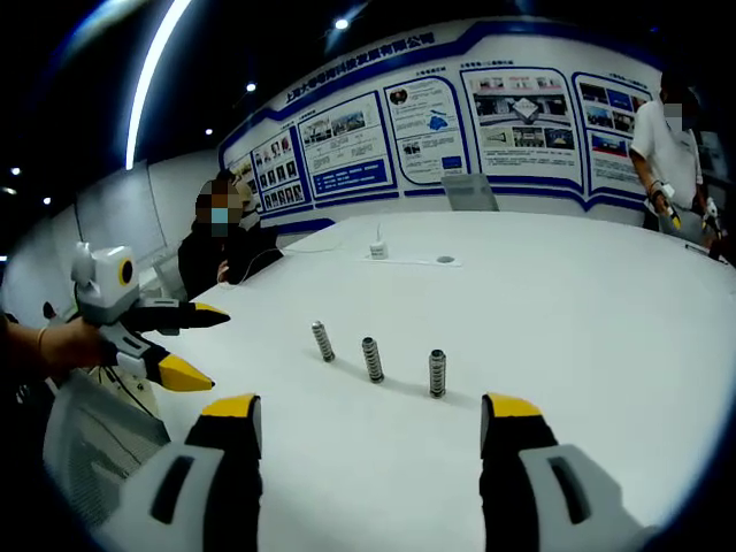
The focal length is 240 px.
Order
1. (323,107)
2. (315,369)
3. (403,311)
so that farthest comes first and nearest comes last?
(323,107)
(403,311)
(315,369)

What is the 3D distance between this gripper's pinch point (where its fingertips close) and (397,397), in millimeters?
125

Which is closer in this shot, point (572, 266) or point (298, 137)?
point (572, 266)

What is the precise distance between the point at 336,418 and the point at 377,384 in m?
0.061

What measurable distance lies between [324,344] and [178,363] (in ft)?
0.597

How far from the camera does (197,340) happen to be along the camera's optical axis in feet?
1.327

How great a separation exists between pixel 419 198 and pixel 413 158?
41.2 centimetres

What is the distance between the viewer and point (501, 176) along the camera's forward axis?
1.730 m

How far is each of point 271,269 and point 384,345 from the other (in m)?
0.555

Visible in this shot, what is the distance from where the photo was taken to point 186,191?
3.360 m

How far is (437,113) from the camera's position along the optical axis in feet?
5.615

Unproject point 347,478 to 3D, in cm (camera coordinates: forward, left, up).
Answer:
(15.6, 2.1, -16.6)

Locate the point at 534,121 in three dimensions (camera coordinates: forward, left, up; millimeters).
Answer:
(1306, -1329, 1341)

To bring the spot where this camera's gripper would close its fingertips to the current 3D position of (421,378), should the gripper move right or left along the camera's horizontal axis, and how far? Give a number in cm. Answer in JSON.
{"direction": "right", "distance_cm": 5.1}

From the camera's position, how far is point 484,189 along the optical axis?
1.423m

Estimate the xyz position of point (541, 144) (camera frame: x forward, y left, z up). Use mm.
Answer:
(1384, -1395, 1160)

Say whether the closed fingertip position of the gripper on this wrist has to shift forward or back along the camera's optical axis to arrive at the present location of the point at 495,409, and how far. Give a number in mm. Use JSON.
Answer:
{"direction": "back", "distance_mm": 37}

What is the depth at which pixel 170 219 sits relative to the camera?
3.189 metres

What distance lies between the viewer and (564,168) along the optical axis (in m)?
1.365

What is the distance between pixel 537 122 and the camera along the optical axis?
1.293 meters

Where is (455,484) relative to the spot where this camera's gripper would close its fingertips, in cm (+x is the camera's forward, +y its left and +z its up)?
(0.9, -6.2, -9.7)

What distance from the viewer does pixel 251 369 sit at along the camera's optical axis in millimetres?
309

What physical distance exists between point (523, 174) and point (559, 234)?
146.9 cm

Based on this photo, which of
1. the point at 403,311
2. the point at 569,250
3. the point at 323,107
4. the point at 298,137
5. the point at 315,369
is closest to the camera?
the point at 315,369

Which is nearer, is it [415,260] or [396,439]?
[396,439]

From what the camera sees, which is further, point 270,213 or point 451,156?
point 270,213

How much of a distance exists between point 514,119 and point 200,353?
2.363m
